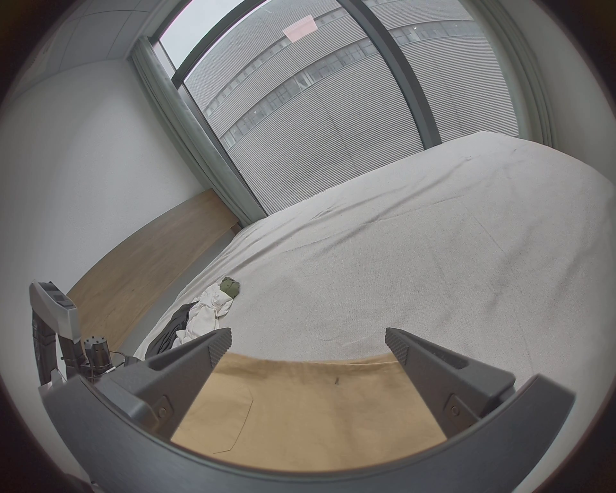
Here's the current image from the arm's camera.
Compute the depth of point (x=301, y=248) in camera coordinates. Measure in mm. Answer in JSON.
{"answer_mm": 523}
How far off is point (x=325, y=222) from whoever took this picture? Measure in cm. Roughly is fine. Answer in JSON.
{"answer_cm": 59}
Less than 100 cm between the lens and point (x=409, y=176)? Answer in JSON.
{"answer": true}
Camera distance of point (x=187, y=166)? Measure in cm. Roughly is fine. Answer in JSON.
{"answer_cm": 120}
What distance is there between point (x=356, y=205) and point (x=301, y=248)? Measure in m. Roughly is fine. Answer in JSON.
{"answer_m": 0.25}
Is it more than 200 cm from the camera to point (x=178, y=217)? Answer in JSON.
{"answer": false}
